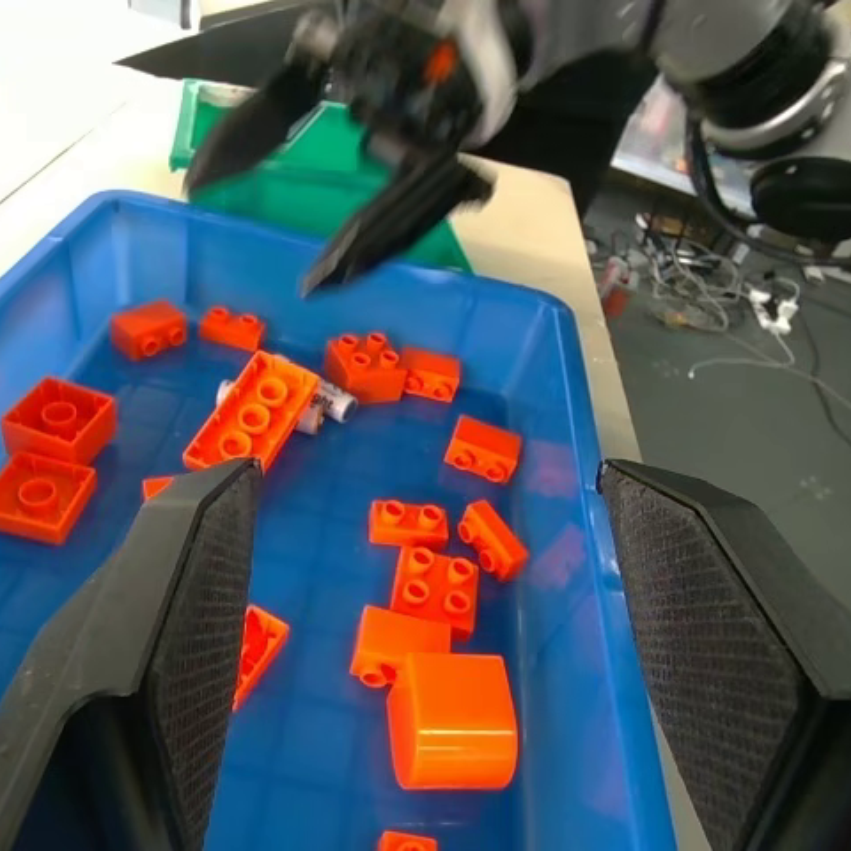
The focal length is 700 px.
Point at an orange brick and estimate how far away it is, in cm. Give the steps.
Position in the image: (389, 633)
Edges: (394, 680), (409, 616)
Size in pixels = √((409 - 394)² + (680 - 616)²) = 66 px
Physical size ≈ 2.0 cm
Distance from the camera = focal length · physical size / size in pixels = 700 · 2.0 / 66 = 21.2 cm
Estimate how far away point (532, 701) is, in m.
0.224
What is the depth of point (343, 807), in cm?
19.6
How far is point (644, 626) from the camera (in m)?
0.087
